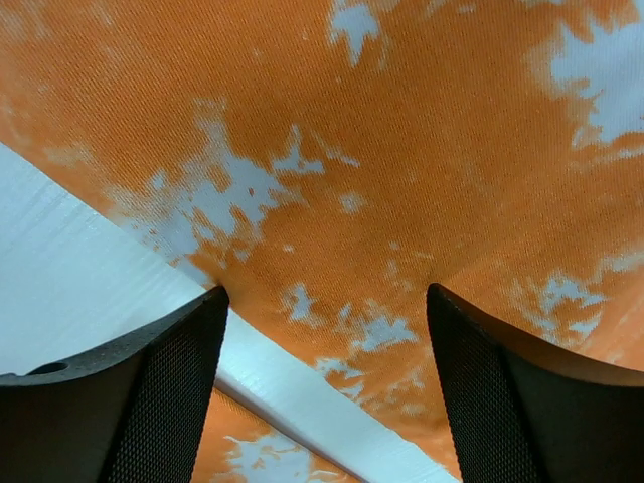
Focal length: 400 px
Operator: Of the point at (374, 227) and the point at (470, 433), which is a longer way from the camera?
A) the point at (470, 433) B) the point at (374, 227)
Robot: B)
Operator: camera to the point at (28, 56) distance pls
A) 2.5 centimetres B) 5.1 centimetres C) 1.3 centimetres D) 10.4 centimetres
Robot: D)
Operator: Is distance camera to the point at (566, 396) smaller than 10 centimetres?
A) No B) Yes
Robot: B)
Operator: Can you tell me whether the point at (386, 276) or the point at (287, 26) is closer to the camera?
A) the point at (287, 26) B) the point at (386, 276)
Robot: A)
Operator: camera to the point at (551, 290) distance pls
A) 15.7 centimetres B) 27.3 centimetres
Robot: A)
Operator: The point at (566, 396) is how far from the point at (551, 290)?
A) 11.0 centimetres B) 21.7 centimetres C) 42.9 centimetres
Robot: A)
